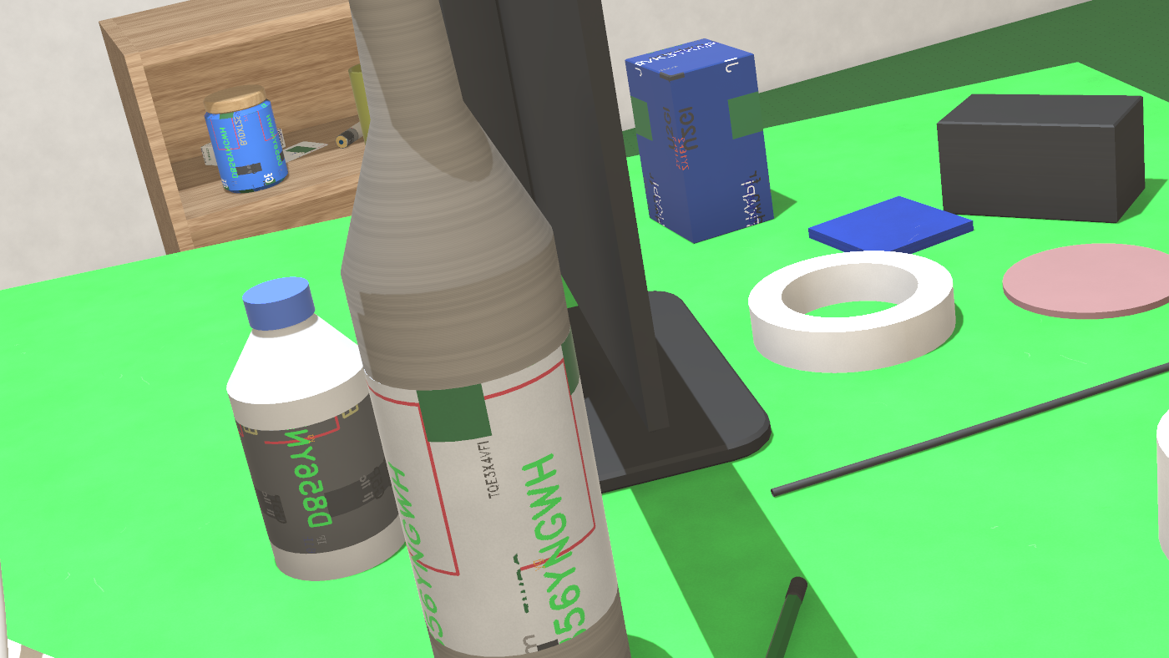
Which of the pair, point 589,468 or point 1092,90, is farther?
point 1092,90

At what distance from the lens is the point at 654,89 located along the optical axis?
102.0 centimetres

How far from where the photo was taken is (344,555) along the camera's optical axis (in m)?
0.71

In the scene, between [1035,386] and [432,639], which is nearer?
[432,639]

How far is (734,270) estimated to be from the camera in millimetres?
981

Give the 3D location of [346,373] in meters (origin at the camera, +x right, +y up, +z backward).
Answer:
(-0.106, -0.020, -0.690)

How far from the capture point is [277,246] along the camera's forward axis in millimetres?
1178

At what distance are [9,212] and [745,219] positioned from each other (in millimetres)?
2960

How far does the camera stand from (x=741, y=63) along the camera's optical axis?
1.01 m

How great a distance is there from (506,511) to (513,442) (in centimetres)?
2.6

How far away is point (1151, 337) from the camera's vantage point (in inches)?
31.56

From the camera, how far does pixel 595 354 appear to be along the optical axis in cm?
87.3

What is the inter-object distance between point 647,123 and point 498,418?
0.55 m

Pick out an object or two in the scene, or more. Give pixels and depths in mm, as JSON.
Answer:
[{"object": "block", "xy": [1043, 156], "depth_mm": 956}, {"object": "coaster", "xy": [1090, 281], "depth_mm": 867}]

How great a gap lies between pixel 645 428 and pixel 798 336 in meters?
0.11

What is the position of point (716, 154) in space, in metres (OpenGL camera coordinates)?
(0.088, 0.116, -1.021)

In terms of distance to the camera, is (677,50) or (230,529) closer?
(230,529)

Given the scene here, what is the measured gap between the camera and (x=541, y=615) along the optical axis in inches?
22.08
